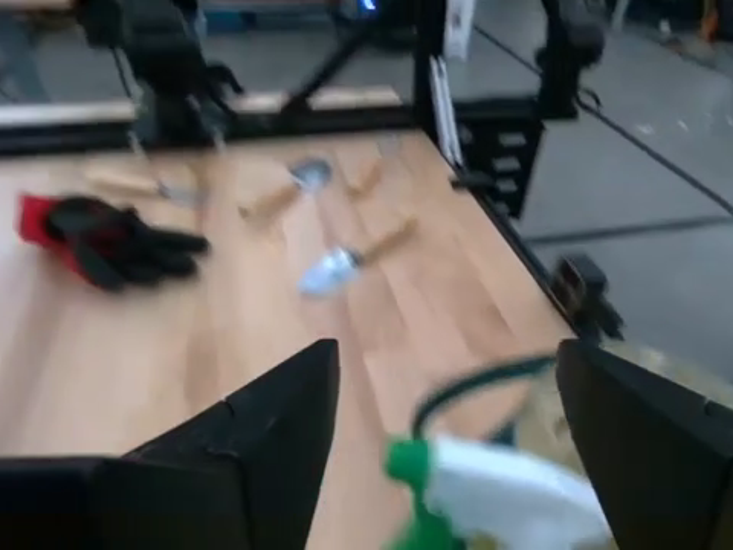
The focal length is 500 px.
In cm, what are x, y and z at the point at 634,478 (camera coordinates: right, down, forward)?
(4.2, 3.2, 7.3)

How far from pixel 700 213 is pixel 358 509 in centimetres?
253.0

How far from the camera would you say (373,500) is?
326 millimetres

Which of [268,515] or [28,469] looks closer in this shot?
[28,469]

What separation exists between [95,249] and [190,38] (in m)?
0.326

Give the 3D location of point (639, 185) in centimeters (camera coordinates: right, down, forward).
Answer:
(140.2, -46.0, 242.8)

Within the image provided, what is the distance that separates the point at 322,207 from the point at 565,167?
7.559ft

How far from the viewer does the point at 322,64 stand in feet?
2.308

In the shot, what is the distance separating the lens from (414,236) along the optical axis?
0.561 meters

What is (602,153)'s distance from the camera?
8.879ft

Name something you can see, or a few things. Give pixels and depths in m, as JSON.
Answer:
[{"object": "green spray bottle", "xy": [487, 489], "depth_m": 0.149}]

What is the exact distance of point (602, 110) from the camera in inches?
126.28

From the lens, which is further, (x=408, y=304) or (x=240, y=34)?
(x=240, y=34)

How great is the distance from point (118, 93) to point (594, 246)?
277.3 centimetres

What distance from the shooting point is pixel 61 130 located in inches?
28.15

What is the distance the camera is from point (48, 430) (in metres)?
0.368

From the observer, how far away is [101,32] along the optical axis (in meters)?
1.943

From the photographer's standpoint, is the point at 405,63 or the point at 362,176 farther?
the point at 405,63
